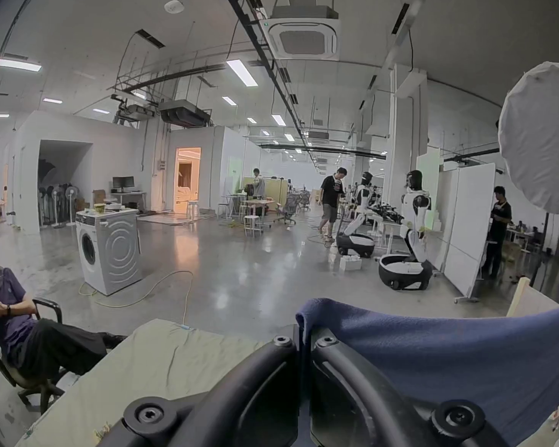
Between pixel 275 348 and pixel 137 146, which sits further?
pixel 137 146

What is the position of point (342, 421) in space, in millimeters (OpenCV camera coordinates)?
(21, 75, 57)

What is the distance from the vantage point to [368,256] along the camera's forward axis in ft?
11.955

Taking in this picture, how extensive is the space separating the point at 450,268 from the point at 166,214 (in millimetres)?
7488

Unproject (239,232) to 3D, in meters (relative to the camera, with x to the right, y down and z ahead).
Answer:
(-0.960, 0.217, 5.200)

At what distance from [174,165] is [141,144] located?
1.419 m

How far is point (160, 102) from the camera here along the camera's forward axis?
17.993 ft

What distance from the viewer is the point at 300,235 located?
5215 mm

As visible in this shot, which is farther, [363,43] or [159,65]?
[159,65]

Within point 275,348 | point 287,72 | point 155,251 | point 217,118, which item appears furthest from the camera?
point 217,118

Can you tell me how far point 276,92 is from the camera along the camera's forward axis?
6.099 m

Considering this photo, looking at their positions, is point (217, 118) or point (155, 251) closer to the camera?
point (155, 251)

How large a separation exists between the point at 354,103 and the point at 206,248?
6535 millimetres

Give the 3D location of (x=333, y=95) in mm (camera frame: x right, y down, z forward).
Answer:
(1695, -4312, 6308)

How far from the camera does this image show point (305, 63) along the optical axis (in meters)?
5.219

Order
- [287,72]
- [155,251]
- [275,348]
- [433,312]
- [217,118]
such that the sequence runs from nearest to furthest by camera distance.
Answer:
[275,348] → [433,312] → [155,251] → [287,72] → [217,118]

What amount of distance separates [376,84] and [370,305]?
6.168 m

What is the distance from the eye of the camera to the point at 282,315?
1.972 meters

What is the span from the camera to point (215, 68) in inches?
151.78

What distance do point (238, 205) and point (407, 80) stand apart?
18.440ft

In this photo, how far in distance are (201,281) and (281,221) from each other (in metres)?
4.225

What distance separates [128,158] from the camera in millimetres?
6024

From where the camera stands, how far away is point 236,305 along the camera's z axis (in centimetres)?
210.4
